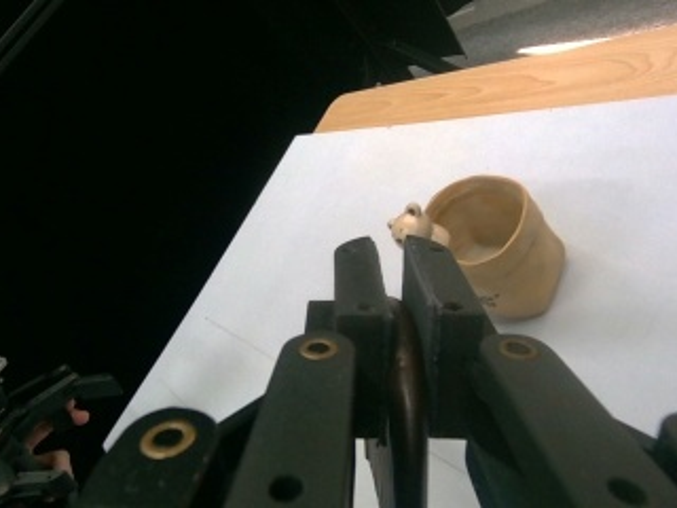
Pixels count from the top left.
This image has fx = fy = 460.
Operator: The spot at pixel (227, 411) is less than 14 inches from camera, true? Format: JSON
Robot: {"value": false}
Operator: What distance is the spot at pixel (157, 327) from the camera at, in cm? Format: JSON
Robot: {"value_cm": 118.9}
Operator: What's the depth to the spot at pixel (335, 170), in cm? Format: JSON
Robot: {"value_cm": 57.6}
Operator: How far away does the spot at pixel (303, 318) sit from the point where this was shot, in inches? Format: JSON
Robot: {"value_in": 18.4}
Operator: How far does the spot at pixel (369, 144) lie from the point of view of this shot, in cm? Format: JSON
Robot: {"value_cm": 55.7}
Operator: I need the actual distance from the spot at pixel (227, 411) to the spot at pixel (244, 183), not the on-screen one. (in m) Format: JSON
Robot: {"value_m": 0.938}
